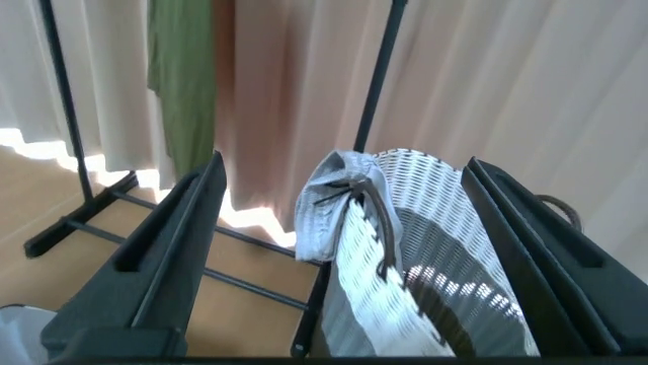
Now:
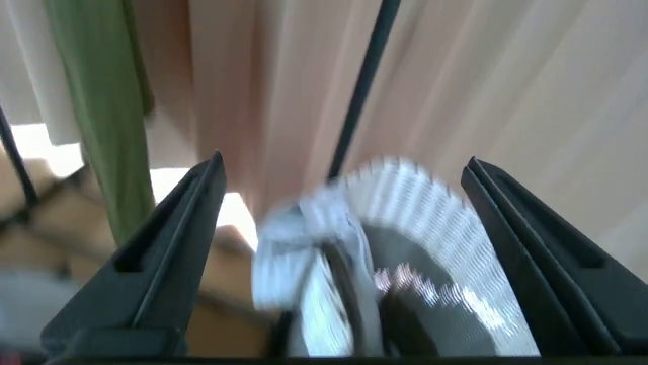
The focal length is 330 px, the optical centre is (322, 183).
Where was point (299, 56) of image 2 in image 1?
[321, 70]
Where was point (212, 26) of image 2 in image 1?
[251, 50]
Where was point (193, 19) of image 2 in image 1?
[237, 45]
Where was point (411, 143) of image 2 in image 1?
[419, 141]
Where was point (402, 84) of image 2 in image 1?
[407, 88]
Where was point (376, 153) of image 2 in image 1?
[389, 152]
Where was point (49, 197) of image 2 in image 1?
[104, 204]
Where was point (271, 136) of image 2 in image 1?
[298, 143]
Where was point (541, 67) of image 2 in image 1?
[521, 66]
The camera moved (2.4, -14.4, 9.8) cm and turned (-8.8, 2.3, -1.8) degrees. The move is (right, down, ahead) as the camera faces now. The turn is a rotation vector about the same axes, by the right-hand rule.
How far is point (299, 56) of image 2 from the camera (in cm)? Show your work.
Match in image 1: (321, 70)
Lens distortion: small
With the camera's turn undone = (321, 70) rotated by (8.8, -2.3, 1.8) degrees = (312, 9)
Disparity in y = 9 − 56 = -47 px
Pixels from centre = 9 − 183 = -174 px
Depth = (focal length × move down − pixels from centre × move ahead) ÷ disparity = (330 × (-14.4) − (-174) × 9.8) ÷ (-47) = (-4752 − (-1705.2)) ÷ (-47) = -3046.8 ÷ (-47) = 64.8 cm
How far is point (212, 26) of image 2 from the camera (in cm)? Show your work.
Match in image 1: (251, 50)
Lens distortion: small
With the camera's turn undone = (251, 50) rotated by (8.8, -2.3, 1.8) degrees = (236, -18)
Disparity in y = -18 − 26 = -44 px
Pixels from centre = -18 − 183 = -201 px
Depth = (focal length × move down − pixels from centre × move ahead) ÷ disparity = (330 × (-14.4) − (-201) × 9.8) ÷ (-44) = (-4752 − (-1969.8)) ÷ (-44) = -2782.2 ÷ (-44) = 63.2 cm
